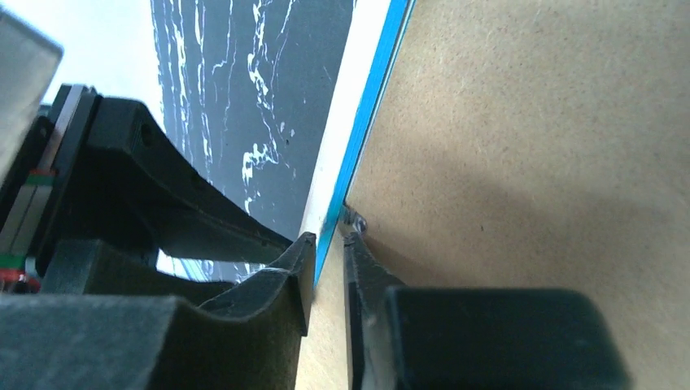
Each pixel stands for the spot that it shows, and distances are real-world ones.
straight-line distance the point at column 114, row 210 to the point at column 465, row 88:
0.127 metres
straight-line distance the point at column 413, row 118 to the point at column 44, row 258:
0.112 metres
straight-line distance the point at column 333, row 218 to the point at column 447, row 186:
0.062 metres
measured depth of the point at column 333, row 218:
0.158 metres
